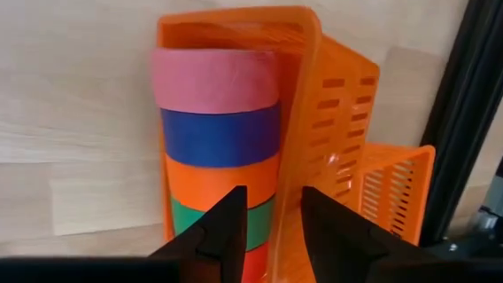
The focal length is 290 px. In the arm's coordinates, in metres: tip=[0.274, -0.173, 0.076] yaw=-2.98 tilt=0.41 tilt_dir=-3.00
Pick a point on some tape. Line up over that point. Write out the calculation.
Tape: pixel (215, 144)
Where the gripper would land: (278, 200)
Gap right in the image ~ -0.018 m
Gap up in the image ~ 0.019 m
Image right, in the arm's axes = (cos(yaw), sin(yaw)) = (cos(-2.98), sin(-2.98)) = (-0.987, -0.161)
Image up, in the arm's axes = (-sin(yaw), cos(yaw)) = (0.161, -0.987)
Move = gap right * image right + gap up * image up = -0.018 * (-0.987, -0.161) + 0.019 * (0.161, -0.987) = (0.021, -0.016) m
New position = tip + move = (0.274, -0.173) + (0.021, -0.016) = (0.295, -0.189) m
Length of the move = sqrt(0.021**2 + (-0.016)**2) = 0.026 m
Lined up to begin with (within 0.02 m)? 0.026 >= 0.02, so no
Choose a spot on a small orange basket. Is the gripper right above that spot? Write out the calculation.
Small orange basket: pixel (322, 107)
Where the gripper would land: (278, 200)
Gap right in the image ~ 0.016 m
Gap up in the image ~ 0.035 m
Image right, in the arm's axes = (cos(yaw), sin(yaw)) = (cos(-2.98), sin(-2.98)) = (-0.987, -0.161)
Image up, in the arm's axes = (-sin(yaw), cos(yaw)) = (0.161, -0.987)
Move = gap right * image right + gap up * image up = 0.016 * (-0.987, -0.161) + 0.035 * (0.161, -0.987) = (-0.010, -0.037) m
New position = tip + move = (0.274, -0.173) + (-0.010, -0.037) = (0.264, -0.210) m
Length of the move = sqrt((-0.010)**2 + (-0.037)**2) = 0.038 m
Lined up (within 0.02 m)? 0.038 >= 0.02, so no
